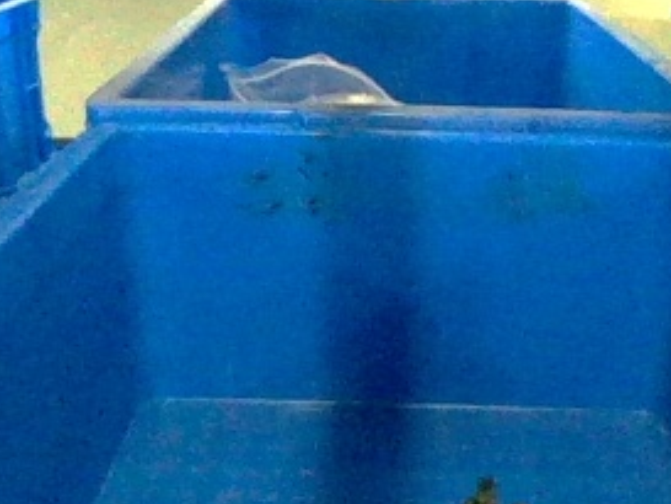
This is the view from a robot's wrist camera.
In the real scene, the point at (655, 234) and the point at (507, 215) are separated by 76 millimetres, point to point.
In camera coordinates, the point at (438, 404) has a depth of 543 millimetres.
The distance from the point at (438, 404) to the point at (416, 303) is 61 millimetres.
Going straight from the point at (451, 414) to the point at (600, 210) covers 136 millimetres.
The distance between the lens and the point at (451, 414) is 535 millimetres.
The z-distance from the camera to the point at (416, 303) is 525 millimetres.
The camera depth at the point at (261, 249) is 516 millimetres.
